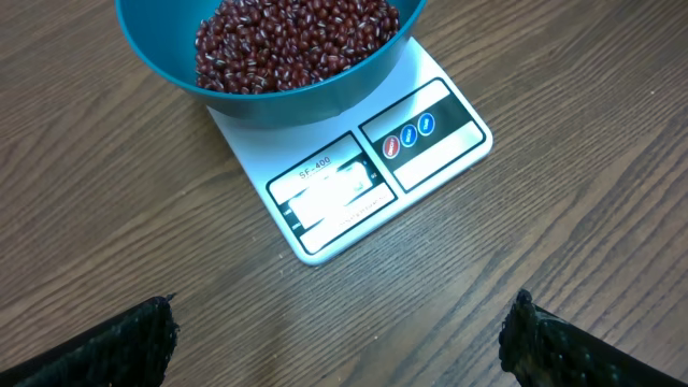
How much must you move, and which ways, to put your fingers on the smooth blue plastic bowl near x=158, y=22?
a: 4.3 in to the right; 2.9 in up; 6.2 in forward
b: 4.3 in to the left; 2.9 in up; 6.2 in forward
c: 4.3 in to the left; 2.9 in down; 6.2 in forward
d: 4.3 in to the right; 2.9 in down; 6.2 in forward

b

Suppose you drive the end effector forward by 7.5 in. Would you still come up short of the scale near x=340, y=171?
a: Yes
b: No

b

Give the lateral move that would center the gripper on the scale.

0.1 in to the left

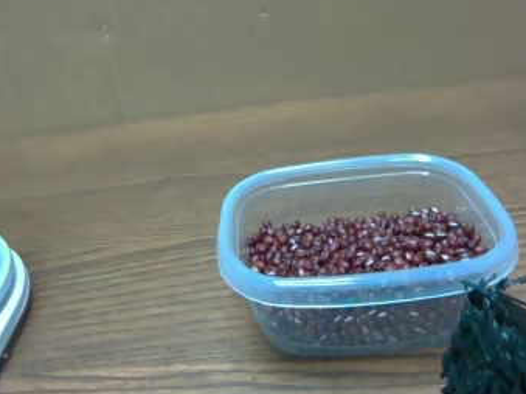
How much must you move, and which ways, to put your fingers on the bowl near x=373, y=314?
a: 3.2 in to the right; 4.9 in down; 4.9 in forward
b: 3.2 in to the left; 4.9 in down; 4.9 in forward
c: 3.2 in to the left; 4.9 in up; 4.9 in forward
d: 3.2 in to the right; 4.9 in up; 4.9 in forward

a

